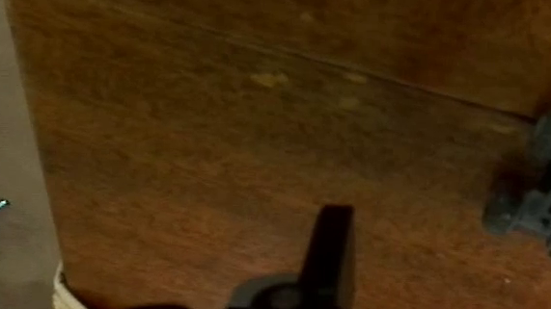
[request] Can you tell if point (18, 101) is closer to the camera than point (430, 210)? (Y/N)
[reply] N
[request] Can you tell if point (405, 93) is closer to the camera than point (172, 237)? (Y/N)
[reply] Y
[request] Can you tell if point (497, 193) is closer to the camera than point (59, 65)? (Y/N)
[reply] Y
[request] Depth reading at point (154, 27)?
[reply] 185 mm
